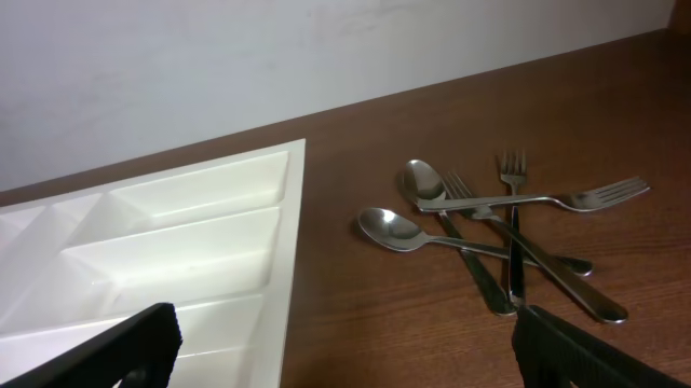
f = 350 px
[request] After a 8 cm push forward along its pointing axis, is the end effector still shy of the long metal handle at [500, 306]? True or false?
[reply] true
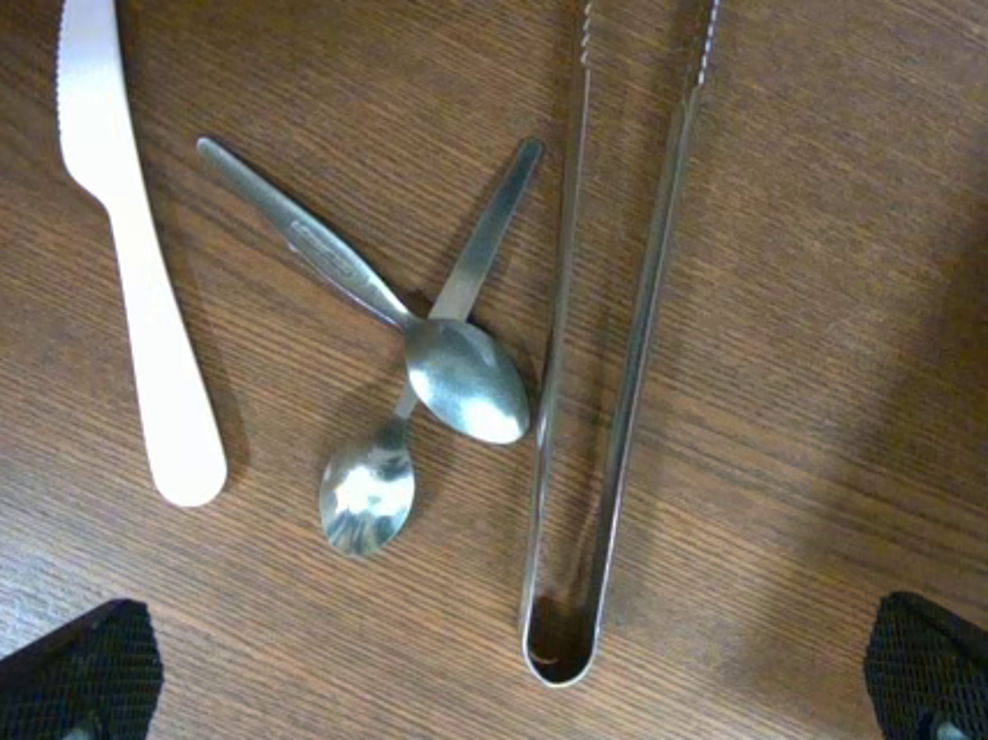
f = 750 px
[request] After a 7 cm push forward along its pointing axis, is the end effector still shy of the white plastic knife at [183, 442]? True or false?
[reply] true
